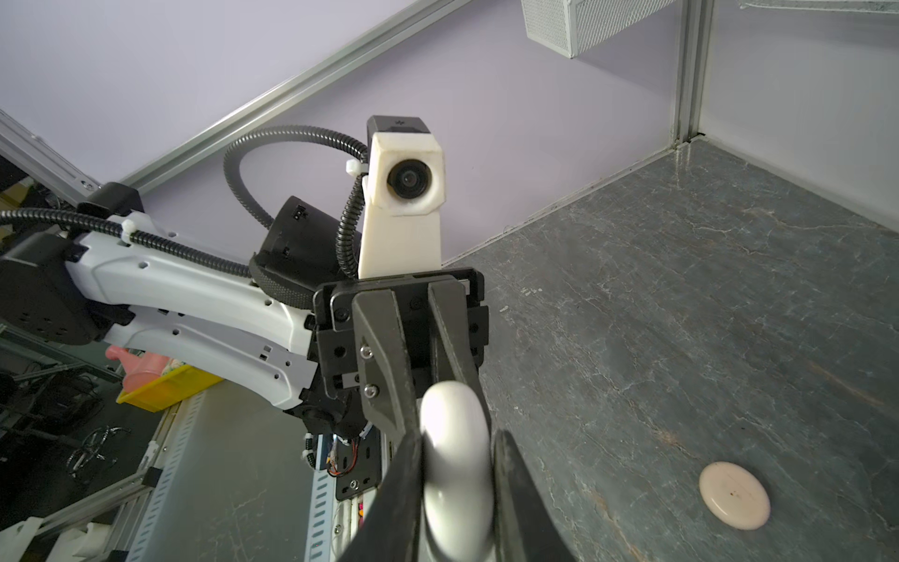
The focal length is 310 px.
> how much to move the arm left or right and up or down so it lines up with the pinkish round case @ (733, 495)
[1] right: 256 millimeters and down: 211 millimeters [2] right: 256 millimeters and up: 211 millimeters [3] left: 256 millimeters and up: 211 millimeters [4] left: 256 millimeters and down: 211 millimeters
1
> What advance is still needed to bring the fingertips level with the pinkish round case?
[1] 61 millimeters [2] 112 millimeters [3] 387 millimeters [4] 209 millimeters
2
